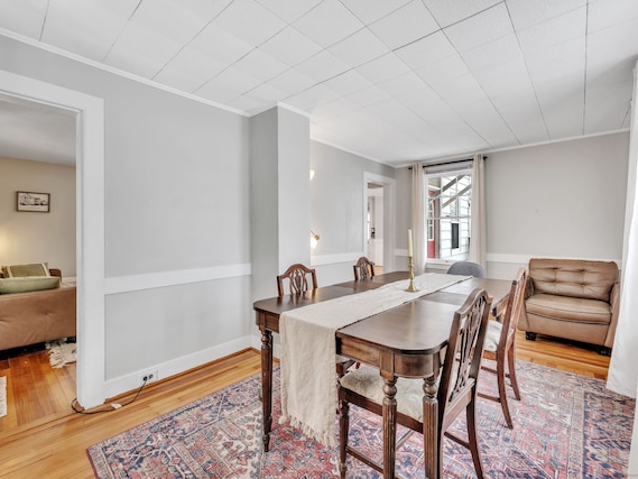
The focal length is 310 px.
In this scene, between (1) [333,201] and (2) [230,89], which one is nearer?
(2) [230,89]

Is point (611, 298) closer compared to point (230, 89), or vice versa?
point (230, 89)

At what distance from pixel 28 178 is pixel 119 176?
4.03 m

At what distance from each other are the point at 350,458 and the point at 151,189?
2355mm

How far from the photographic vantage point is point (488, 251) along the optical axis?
459 cm

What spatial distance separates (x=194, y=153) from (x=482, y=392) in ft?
10.1

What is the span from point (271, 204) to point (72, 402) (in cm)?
214

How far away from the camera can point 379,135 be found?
3777mm

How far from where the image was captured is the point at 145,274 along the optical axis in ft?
8.05

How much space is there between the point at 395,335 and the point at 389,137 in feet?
10.2

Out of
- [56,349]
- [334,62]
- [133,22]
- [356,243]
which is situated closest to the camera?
[133,22]

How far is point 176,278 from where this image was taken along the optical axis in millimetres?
2640

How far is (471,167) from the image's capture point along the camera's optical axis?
4.70 metres

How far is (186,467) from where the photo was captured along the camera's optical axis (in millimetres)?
1603

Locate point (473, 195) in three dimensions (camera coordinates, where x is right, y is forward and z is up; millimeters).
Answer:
(2309, 4575, 654)

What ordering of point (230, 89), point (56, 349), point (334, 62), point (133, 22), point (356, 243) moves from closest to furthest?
point (133, 22) → point (334, 62) → point (230, 89) → point (56, 349) → point (356, 243)

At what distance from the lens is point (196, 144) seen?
9.05 feet

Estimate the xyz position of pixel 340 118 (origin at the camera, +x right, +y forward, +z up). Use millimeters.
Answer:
(225, 3248, 1285)

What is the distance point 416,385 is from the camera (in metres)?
1.42

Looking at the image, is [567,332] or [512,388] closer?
[512,388]

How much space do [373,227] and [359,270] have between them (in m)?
6.39

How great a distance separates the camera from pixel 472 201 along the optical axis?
15.0ft

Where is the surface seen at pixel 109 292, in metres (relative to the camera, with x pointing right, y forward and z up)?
(-1.55, 2.25, -0.39)
